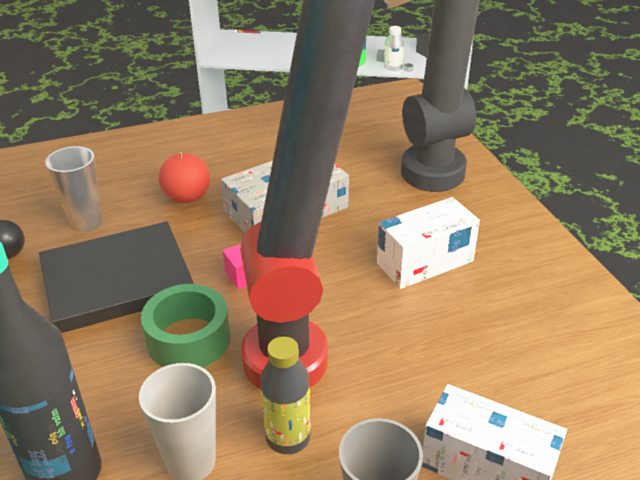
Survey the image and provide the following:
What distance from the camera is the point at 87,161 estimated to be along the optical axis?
1.099 metres

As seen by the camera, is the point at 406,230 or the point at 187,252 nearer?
the point at 406,230

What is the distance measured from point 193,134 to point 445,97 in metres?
0.473

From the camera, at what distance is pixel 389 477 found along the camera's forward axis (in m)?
0.748

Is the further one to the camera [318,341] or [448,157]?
[448,157]

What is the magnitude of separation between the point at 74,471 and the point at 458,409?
39.1 centimetres

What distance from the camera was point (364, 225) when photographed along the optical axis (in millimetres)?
1127

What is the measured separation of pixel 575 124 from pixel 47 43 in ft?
7.926

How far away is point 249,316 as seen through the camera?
3.207 feet

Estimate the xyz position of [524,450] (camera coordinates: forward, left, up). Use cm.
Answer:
(72.8, -19.8, -20.4)

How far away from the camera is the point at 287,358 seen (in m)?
0.732

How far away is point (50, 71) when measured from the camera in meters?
3.326

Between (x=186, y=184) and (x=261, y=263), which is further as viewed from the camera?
(x=186, y=184)

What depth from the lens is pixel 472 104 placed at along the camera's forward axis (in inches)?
44.80

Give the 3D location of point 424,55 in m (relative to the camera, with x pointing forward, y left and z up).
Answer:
(2.133, -0.296, 0.523)

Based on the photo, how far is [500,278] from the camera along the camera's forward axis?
3.382ft

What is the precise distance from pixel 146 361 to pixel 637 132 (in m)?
2.476
